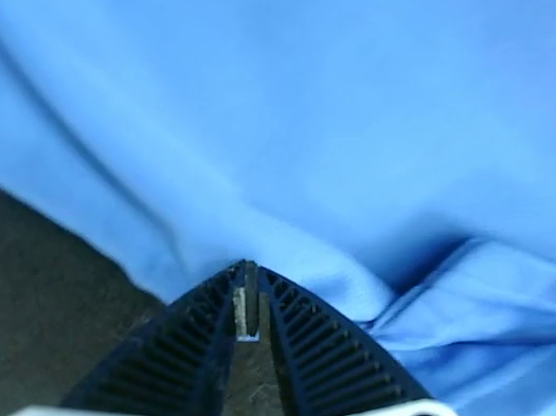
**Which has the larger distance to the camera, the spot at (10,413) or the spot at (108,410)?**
The spot at (10,413)

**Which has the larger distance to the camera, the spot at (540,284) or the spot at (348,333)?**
The spot at (540,284)

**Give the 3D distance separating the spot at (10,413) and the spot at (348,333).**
About 0.164 m

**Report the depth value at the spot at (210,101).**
About 0.131 m

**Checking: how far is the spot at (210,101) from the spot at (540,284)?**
About 0.109 m

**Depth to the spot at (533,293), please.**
About 0.144 m

